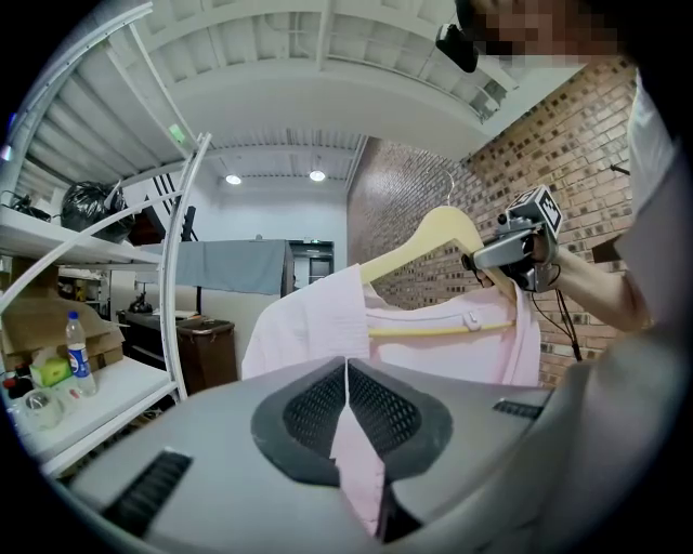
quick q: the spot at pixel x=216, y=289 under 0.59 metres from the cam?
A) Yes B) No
B
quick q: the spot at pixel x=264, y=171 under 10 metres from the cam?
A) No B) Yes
B
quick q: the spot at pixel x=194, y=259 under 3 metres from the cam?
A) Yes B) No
A
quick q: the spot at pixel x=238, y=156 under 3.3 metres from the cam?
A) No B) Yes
A
